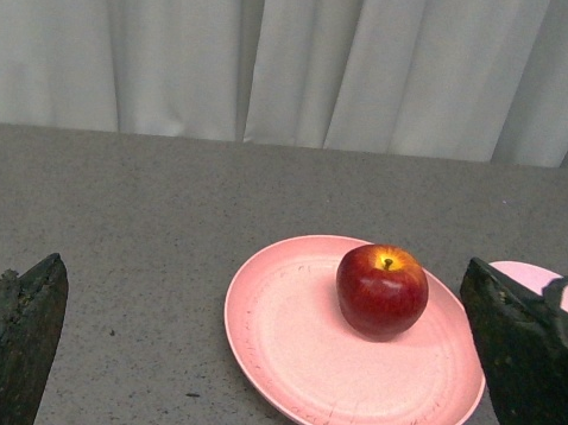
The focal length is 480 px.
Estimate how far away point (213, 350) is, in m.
0.42
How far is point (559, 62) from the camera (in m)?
0.67
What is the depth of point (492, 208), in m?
0.64
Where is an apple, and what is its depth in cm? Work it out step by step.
Pixel: (382, 285)
Opposite edges: (382, 245), (382, 340)
Apparent span = 340 − 245 = 95 px
Physical span ≈ 8.3 cm
Distance = focal length × physical span / apparent span = 480 × 8.3 / 95 = 41.9 cm
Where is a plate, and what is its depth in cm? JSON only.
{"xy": [403, 392], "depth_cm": 39.0}
